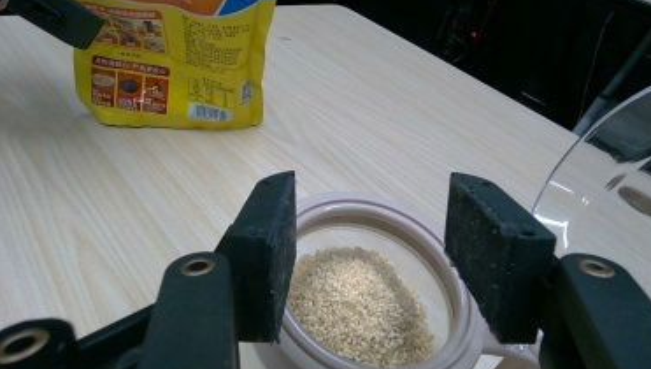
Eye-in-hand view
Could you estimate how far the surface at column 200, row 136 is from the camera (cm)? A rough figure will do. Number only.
31
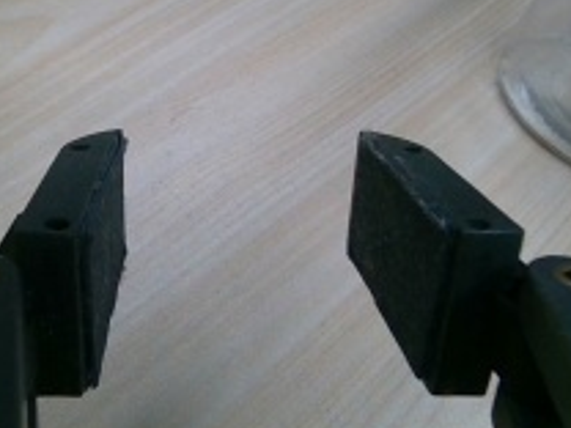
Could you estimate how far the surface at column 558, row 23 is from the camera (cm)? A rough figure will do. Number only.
20
